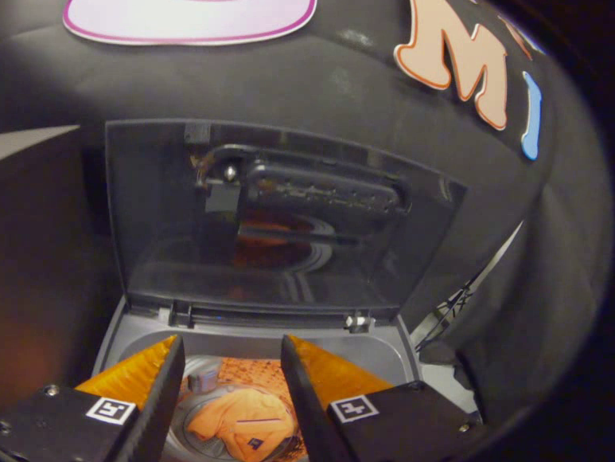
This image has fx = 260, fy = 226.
camera depth of point (365, 385): 9.0 centimeters
3D distance between point (365, 385) and point (452, 330): 171.4 centimeters
point (54, 114) / point (413, 118) distance: 41.2 centimeters
point (197, 86) to point (254, 58) straight line: 6.3 centimeters
point (54, 114) observed depth: 13.9 centimeters
point (452, 330) distance from lens: 137.5 centimeters
